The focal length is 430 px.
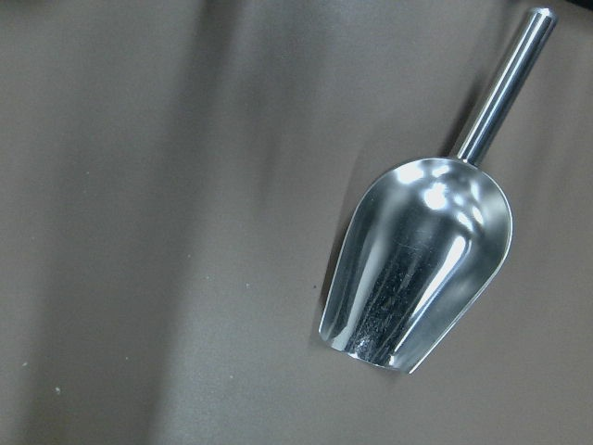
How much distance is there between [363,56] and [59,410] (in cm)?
31.0

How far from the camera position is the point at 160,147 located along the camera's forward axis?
277mm

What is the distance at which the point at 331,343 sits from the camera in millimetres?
293

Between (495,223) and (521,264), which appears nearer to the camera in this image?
(495,223)

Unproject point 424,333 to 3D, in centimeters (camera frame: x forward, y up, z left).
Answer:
(27.8, -7.3, -8.3)

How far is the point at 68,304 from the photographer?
27.9cm

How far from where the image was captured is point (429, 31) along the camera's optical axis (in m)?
0.29

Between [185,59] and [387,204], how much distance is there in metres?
0.16

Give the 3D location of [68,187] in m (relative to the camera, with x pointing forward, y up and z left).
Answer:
(0.274, 0.021, 0.147)

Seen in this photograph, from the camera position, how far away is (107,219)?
278 millimetres

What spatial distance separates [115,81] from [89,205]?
81 mm

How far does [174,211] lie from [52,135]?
8.9cm

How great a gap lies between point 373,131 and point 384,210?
0.197 ft

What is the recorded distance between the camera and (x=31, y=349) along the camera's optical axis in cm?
27.9

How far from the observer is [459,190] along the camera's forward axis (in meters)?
0.26

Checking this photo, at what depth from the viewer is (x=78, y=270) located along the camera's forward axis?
0.28 m

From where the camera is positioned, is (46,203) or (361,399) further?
(361,399)

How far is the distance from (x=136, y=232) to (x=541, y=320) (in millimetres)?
292

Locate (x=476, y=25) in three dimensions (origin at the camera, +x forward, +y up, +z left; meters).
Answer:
(0.291, 0.133, -0.122)

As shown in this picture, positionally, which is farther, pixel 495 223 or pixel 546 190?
pixel 546 190

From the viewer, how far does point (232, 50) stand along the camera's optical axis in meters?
0.28
